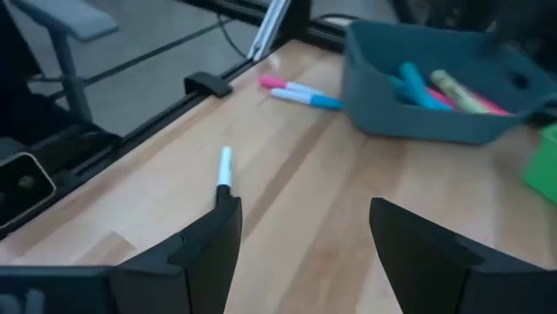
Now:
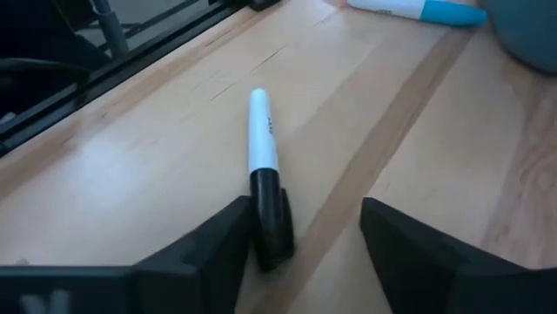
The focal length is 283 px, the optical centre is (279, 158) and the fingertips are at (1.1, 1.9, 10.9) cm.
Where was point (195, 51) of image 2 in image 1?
[185, 122]
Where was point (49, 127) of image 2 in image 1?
[104, 169]
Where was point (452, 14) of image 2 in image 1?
[327, 102]
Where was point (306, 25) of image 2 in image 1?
[248, 107]
